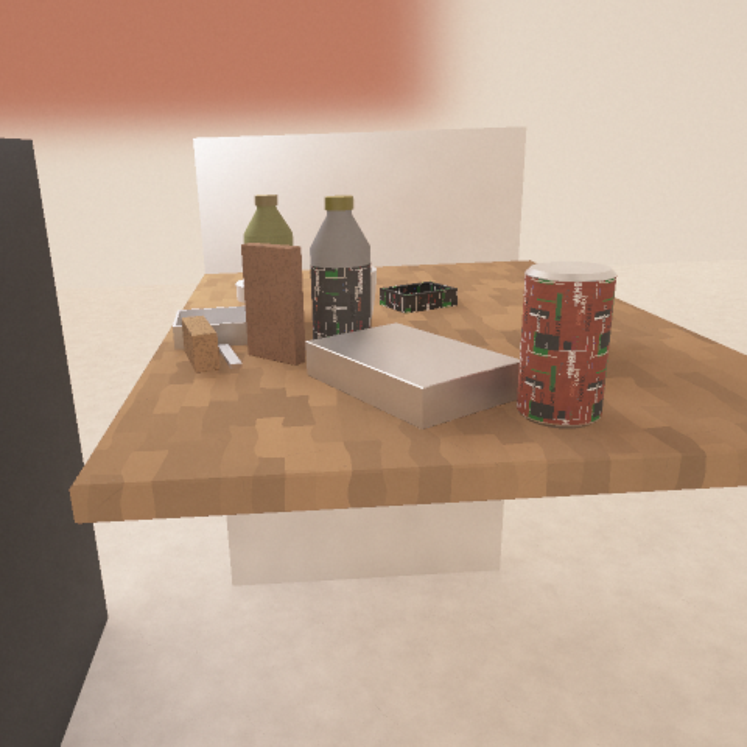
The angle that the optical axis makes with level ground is 19 deg.
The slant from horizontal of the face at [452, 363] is 0 deg.
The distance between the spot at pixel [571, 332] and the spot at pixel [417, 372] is 12 cm.
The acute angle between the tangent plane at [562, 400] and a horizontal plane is 90 deg.
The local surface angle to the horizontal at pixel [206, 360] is 90 deg.
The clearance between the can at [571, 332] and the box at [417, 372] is 1 cm.
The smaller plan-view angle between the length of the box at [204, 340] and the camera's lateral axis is 67 deg.
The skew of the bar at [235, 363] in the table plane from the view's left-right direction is 68 deg.
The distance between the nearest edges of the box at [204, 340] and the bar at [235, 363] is 1 cm.
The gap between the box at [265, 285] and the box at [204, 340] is 4 cm.
